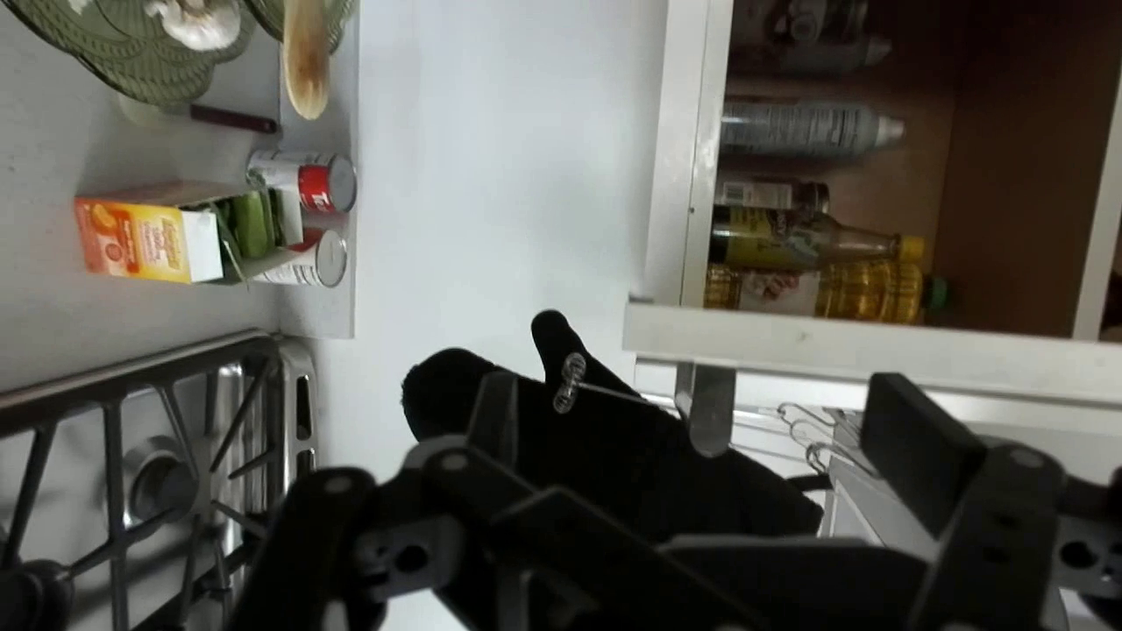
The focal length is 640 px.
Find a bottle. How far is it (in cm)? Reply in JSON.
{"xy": [808, 128], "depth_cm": 62.7}
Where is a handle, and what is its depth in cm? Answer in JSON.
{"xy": [220, 116], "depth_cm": 72.8}
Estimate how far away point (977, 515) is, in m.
0.09
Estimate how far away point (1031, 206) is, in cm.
56.6
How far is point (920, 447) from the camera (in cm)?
13.4
